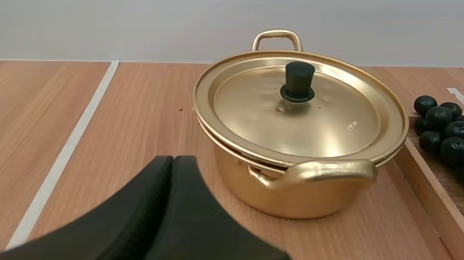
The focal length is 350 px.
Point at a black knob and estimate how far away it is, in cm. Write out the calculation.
Location: (299, 81)
Endpoints: (296, 102), (298, 61)
Span in pixels = sqrt((298 - 296)^2 + (102 - 61)^2) = 41 px
True span: about 3.3 cm
Distance = focal length * true span / span in pixels = 350 * 3.3 / 41 = 28.2 cm
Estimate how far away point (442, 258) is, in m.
0.242
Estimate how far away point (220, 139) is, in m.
0.246
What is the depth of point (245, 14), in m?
0.461
